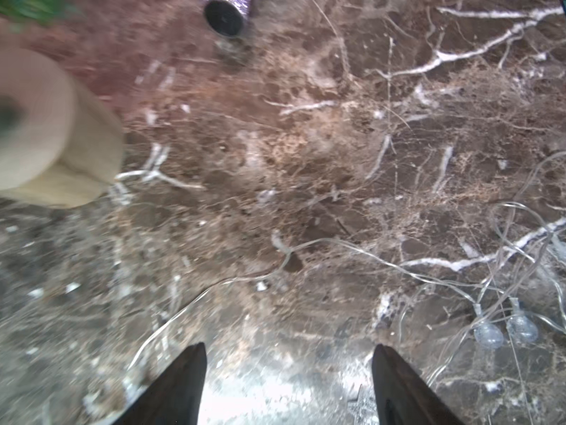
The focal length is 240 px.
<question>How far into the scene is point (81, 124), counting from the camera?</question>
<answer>Close to 166 mm.</answer>
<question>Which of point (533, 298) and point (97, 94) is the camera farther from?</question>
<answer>Point (97, 94) is more distant.</answer>
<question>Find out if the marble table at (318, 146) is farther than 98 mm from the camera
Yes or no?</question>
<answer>Yes</answer>
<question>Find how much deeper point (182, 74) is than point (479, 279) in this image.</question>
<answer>Roughly 39 mm farther from the camera.</answer>
